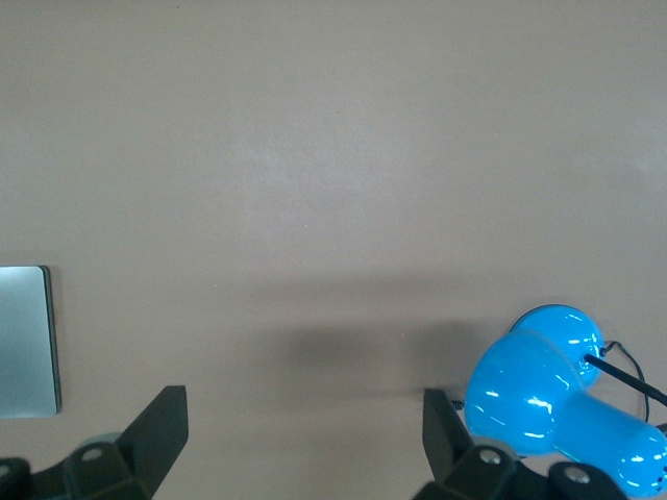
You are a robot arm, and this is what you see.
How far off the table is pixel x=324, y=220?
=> 0.0 centimetres
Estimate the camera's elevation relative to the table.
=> 55.2 centimetres
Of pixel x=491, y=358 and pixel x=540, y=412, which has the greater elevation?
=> pixel x=540, y=412
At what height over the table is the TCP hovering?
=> 39.5 centimetres
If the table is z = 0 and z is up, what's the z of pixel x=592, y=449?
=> 28.1 centimetres
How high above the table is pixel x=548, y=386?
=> 23.6 centimetres
